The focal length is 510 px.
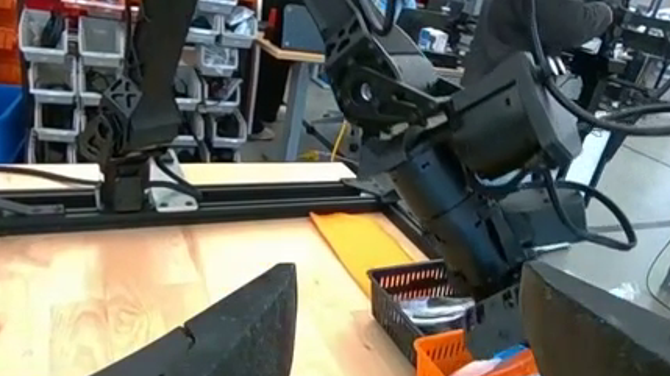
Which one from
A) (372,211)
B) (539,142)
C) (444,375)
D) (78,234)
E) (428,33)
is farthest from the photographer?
(428,33)

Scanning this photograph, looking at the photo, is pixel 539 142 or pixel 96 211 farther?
pixel 96 211

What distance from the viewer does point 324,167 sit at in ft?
2.892

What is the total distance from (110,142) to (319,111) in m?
3.311

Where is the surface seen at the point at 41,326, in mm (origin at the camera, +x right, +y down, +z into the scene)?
(-258, 123, 451)

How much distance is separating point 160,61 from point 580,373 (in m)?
0.524

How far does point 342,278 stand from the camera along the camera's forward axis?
1.970 ft

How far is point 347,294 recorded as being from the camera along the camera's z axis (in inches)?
22.58

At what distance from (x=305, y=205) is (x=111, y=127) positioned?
0.897 feet

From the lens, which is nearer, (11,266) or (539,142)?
(539,142)

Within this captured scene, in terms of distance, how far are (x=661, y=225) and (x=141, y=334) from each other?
360.3 centimetres

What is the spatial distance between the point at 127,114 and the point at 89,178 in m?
0.207

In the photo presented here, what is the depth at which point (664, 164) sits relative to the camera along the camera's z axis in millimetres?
4295

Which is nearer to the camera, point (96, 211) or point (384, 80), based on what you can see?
point (384, 80)

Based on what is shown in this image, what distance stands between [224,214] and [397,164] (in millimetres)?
362

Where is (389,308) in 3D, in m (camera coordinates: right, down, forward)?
(0.055, 0.120, 0.500)

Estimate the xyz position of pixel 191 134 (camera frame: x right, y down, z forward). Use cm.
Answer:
(-63.6, -23.6, 227.9)

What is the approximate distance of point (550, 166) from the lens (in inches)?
13.15

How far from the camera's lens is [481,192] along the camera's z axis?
0.360 meters

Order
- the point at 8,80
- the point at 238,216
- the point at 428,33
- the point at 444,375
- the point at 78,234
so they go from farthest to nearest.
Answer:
the point at 428,33
the point at 8,80
the point at 238,216
the point at 78,234
the point at 444,375

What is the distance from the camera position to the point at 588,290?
8.5 centimetres

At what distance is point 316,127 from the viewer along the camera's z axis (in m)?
3.696

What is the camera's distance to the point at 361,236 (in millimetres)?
691
